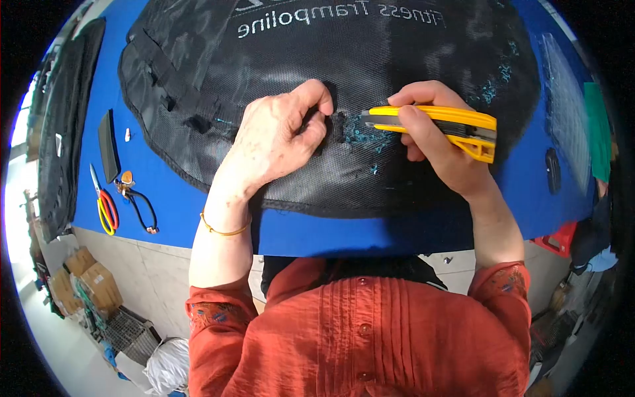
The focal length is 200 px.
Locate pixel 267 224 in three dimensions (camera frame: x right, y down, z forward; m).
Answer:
(-0.068, 0.026, 0.284)

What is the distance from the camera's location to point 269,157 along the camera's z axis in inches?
6.91

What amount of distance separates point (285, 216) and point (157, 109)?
275mm

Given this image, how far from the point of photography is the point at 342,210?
26.2 centimetres

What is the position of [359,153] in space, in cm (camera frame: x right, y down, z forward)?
(5.4, -6.4, 23.5)

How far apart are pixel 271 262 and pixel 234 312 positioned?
219mm

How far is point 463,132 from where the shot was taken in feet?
0.392

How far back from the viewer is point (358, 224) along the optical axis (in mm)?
270

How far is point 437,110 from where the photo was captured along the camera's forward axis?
0.131m

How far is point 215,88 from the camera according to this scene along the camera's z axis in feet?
0.719

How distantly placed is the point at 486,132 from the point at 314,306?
9.38 inches

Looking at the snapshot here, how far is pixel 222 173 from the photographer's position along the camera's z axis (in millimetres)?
193

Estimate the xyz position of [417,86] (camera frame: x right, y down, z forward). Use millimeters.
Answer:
(89, -104, 135)

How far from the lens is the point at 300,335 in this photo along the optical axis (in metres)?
0.178

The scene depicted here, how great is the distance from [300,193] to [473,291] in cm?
30.9

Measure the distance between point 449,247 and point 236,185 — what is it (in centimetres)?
33.6

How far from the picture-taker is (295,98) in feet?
0.537
